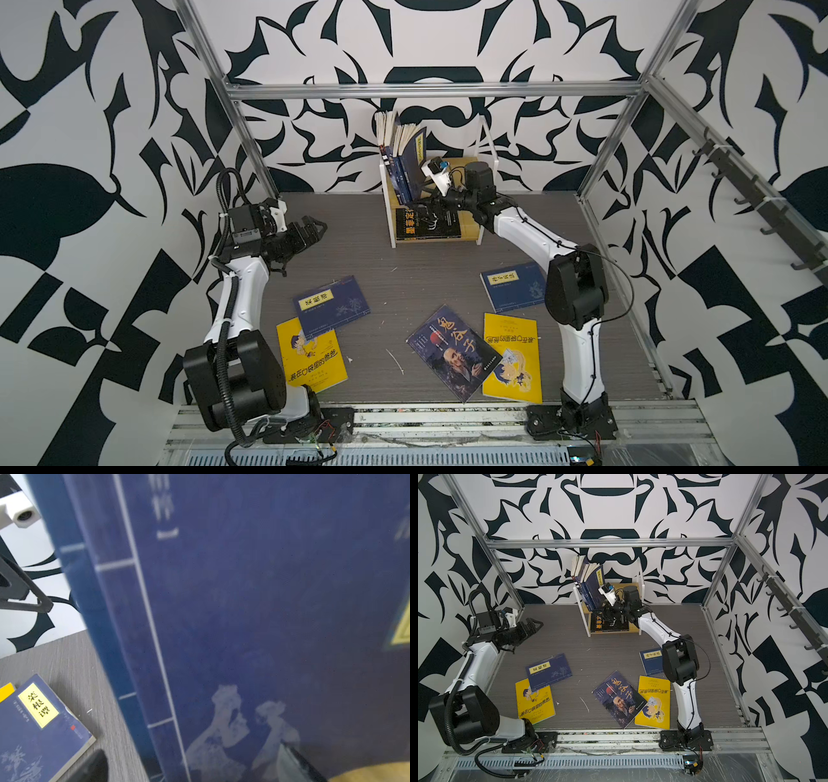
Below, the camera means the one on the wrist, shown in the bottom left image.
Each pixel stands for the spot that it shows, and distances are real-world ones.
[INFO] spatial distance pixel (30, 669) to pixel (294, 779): 57 cm
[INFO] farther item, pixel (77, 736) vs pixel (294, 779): pixel (77, 736)
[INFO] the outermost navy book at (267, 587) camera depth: 6 cm
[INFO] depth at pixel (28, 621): 54 cm
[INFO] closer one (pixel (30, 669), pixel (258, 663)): pixel (258, 663)
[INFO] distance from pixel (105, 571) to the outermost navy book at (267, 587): 4 cm
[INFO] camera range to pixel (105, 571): 5 cm
